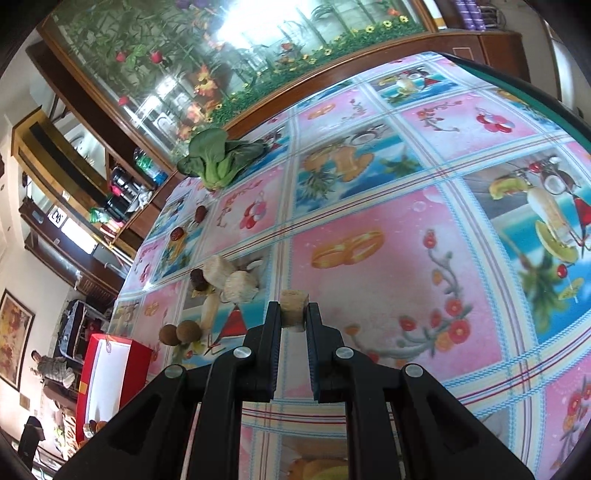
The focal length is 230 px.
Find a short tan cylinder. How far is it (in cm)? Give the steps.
Pixel: (293, 311)
Edge pixels: (292, 327), (294, 290)
Size in pixels = √((294 − 292)² + (327 − 290)²) = 37 px
Actual size ≈ 2.0 cm
Distance from the camera = focal length × actual size / size in pixels = 230 × 2.0 / 37 = 12.4 cm
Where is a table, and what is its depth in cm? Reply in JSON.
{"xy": [369, 229], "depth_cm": 15.4}
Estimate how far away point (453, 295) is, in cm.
9.7
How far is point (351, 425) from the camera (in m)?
0.049
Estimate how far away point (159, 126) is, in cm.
110.6
